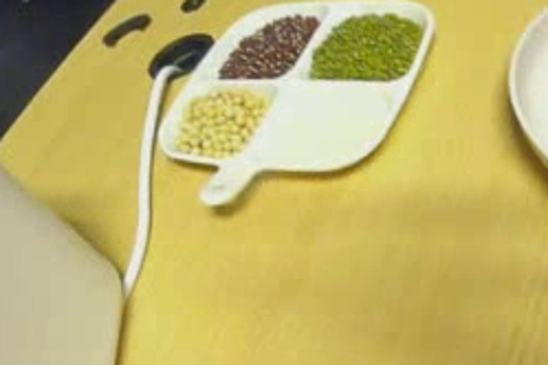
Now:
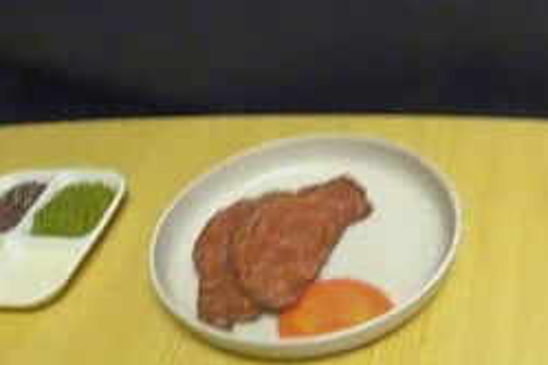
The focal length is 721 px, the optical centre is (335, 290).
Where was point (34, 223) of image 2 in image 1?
[314, 65]
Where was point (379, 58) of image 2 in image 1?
out of view
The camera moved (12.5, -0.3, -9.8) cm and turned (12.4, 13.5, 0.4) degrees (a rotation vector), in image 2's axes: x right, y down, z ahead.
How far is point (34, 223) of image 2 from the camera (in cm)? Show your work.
In image 1: (314, 65)
Lens distortion: too large to triangulate
Depth by eye: about 53.4 cm
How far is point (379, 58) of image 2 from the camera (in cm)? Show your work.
In image 1: out of view, so can't triangulate
Depth by eye: about 59.6 cm
